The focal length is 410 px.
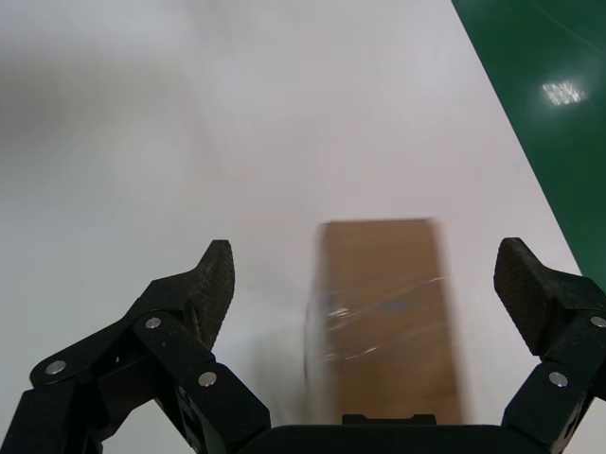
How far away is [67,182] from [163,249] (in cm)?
12.0

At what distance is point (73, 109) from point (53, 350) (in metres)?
0.24

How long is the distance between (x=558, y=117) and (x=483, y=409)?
1.049 ft

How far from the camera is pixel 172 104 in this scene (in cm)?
44.3

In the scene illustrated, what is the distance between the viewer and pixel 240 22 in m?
0.48

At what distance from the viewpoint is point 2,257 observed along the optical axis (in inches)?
15.44

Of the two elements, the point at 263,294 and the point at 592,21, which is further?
the point at 592,21

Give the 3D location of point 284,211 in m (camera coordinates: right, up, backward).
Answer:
(-0.017, 0.015, -0.396)

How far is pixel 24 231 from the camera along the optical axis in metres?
0.40

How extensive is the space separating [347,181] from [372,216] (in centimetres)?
4.4

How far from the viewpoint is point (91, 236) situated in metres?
0.40

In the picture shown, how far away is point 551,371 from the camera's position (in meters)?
0.08

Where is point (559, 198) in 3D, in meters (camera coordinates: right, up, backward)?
(0.260, 0.029, -0.396)

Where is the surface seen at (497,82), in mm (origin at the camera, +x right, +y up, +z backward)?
(219, 163, -446)

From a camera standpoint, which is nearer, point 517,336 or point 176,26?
point 517,336

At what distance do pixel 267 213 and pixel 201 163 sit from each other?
86 millimetres

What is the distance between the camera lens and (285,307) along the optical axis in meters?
0.36

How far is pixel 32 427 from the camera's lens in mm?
76

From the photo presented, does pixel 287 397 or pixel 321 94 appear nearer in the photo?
pixel 287 397

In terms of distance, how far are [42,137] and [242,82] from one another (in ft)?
0.68

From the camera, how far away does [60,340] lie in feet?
1.20
